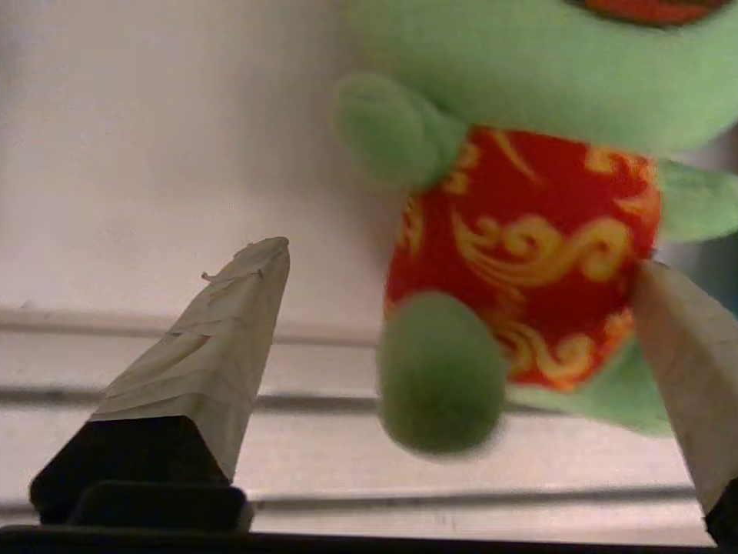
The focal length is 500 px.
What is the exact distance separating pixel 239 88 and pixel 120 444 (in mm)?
141

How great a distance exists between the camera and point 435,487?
0.216 metres

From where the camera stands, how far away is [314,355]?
20.2cm

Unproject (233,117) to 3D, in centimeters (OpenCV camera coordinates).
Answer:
(-4.8, -5.7, 18.4)

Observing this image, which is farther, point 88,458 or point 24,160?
point 24,160

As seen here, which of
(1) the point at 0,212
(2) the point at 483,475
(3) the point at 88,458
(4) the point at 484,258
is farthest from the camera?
(2) the point at 483,475

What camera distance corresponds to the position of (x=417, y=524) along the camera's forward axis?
21.0 centimetres

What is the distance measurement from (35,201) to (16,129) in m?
0.023

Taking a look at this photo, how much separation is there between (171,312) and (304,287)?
5.0 centimetres

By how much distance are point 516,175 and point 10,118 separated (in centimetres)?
15.6

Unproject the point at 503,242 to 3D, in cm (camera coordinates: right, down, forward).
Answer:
(3.5, -0.9, 12.4)

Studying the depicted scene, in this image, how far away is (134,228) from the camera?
0.183 meters

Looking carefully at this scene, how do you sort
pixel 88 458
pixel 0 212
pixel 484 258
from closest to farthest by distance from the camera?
pixel 88 458, pixel 484 258, pixel 0 212

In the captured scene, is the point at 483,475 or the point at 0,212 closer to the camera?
the point at 0,212

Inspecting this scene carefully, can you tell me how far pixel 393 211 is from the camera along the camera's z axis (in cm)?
19.4

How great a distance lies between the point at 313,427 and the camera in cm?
20.5

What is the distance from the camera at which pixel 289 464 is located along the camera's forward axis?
0.204 meters

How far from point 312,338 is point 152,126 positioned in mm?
96

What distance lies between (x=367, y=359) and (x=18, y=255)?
0.129 m

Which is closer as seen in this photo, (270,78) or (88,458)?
(88,458)

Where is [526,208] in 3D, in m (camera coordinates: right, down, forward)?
(0.040, -0.017, 0.122)

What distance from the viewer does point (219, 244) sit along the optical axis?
18.7cm

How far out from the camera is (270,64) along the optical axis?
184mm
